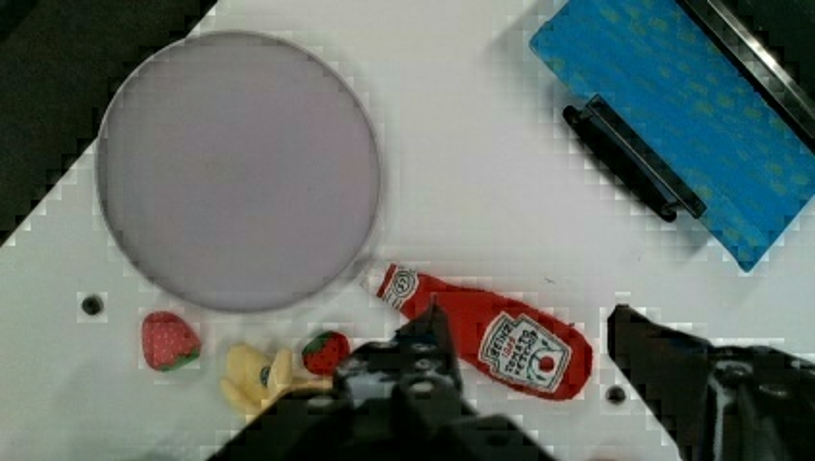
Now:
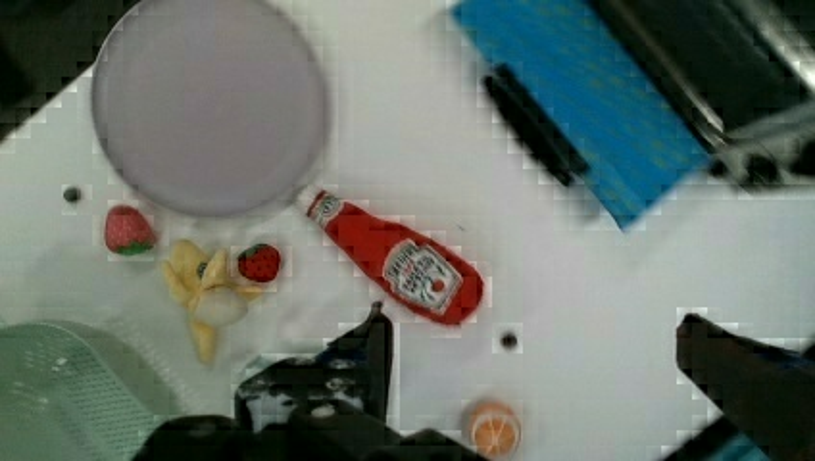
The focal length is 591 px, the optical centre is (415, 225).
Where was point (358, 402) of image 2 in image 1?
on the gripper
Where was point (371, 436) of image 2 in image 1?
on the gripper
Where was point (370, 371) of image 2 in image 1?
on the gripper
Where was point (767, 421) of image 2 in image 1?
on the gripper
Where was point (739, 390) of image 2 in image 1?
on the gripper
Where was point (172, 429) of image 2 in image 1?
on the gripper
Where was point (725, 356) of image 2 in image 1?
on the gripper
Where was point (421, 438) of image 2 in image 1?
on the gripper
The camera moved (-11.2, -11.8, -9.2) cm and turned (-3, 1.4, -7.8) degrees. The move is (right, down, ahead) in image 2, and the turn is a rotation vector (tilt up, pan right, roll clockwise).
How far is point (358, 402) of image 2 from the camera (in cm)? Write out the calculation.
Match in image 1: it moves with the camera, so can't triangulate
Depth ≈ 10.8 cm
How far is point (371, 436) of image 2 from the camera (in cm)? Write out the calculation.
Match in image 1: it moves with the camera, so can't triangulate
Depth ≈ 9.4 cm
